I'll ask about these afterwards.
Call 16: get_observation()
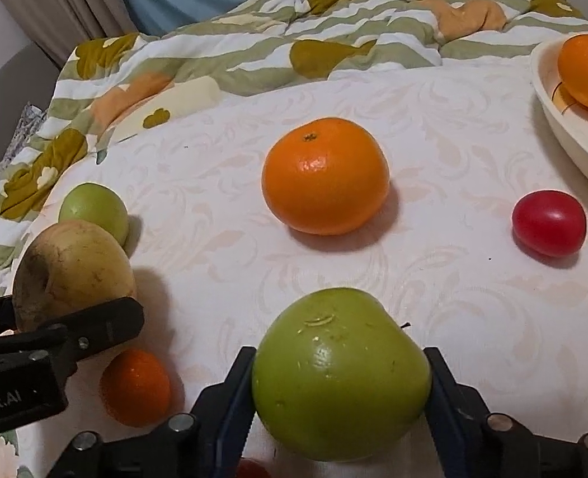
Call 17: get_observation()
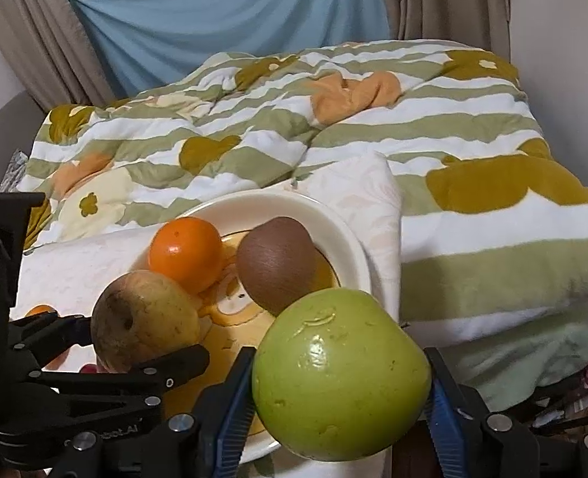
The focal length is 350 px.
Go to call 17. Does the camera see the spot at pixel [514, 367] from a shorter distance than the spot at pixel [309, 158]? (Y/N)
Y

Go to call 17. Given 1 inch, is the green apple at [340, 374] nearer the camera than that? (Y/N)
N

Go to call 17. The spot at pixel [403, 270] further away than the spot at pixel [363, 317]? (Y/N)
Y

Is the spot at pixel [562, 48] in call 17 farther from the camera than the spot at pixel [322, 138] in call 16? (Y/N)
Y

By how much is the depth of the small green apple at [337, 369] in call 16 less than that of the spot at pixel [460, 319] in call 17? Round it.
10 inches

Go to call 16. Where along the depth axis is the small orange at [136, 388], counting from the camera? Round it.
5 inches

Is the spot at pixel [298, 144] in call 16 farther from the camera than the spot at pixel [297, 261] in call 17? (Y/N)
N

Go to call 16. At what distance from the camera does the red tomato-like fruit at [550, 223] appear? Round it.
4 inches

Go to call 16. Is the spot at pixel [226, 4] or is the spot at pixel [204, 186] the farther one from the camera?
the spot at pixel [226, 4]

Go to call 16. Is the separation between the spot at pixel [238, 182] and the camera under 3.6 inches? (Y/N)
N

